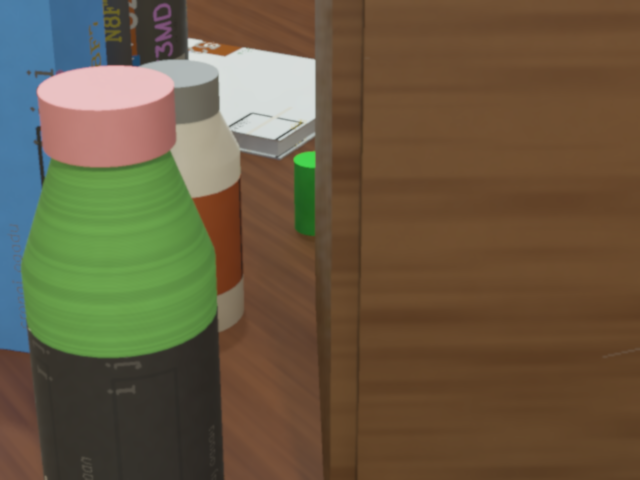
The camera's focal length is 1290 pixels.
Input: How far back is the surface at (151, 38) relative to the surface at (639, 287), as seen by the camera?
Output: It's 9.6 inches farther away.
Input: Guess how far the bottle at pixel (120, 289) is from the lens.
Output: Around 11.2 inches.
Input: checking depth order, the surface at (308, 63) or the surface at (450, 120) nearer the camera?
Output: The nearer one is the surface at (450, 120).
